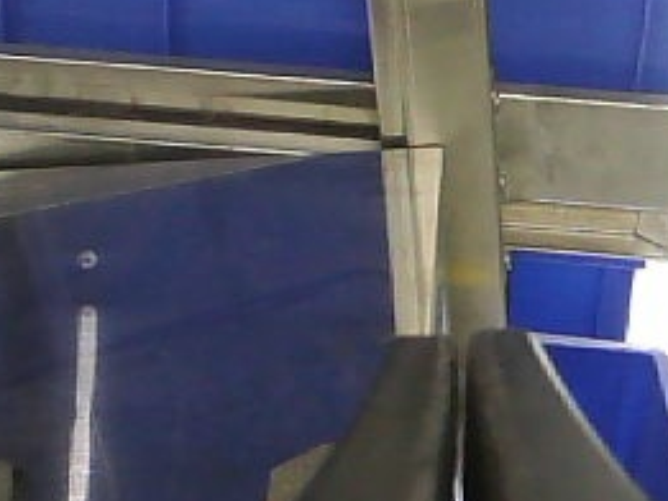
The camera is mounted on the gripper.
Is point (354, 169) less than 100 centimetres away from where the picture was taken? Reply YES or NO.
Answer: YES
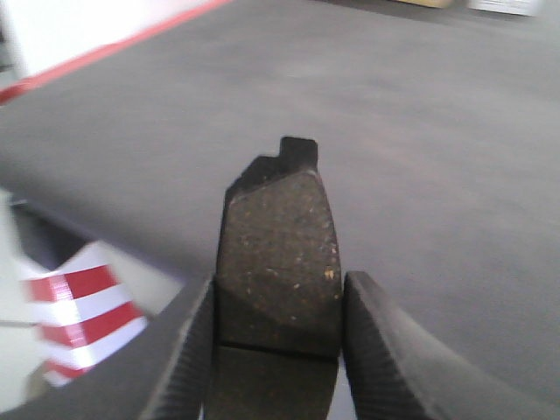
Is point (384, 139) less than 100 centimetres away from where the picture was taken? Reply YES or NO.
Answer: YES
